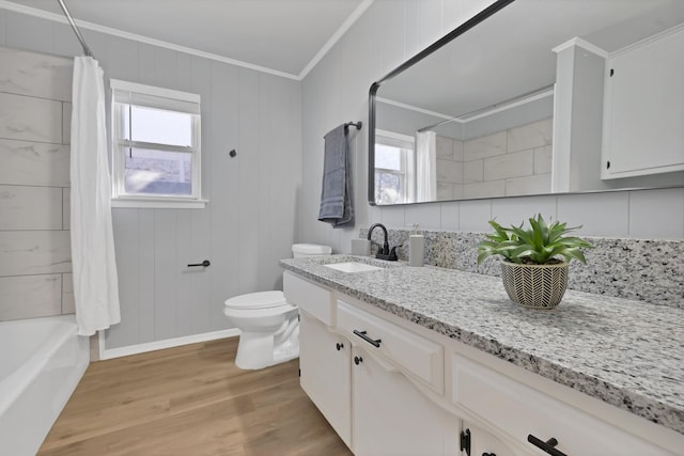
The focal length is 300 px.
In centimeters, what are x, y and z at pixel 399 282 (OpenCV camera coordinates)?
(20, 19, 107)

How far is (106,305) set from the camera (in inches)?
80.6

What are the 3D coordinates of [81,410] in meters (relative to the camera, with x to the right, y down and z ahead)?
(-1.42, 1.00, 1.65)

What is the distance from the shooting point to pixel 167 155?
2.48 meters

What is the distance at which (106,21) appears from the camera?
85.3 inches

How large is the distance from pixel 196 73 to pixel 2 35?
1.15 m

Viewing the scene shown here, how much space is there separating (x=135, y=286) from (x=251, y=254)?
919mm

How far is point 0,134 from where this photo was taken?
1974mm

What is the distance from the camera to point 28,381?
4.22 ft

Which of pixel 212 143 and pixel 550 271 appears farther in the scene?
pixel 212 143

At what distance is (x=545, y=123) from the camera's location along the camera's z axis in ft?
3.47

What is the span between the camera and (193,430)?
1497 mm

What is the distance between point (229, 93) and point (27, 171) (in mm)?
1529

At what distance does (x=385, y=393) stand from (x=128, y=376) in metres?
1.92

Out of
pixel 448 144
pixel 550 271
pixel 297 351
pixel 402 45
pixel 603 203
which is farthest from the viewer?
pixel 297 351

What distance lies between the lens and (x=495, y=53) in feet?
4.08

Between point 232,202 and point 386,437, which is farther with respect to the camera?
point 232,202

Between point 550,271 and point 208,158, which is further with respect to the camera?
point 208,158

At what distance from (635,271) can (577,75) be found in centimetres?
64

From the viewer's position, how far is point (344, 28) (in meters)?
2.23

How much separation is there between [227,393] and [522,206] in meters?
1.88

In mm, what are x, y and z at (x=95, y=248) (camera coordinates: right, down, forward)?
(-1633, 135, 1998)

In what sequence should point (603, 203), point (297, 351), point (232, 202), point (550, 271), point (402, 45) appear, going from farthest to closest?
point (232, 202) > point (297, 351) > point (402, 45) > point (603, 203) > point (550, 271)
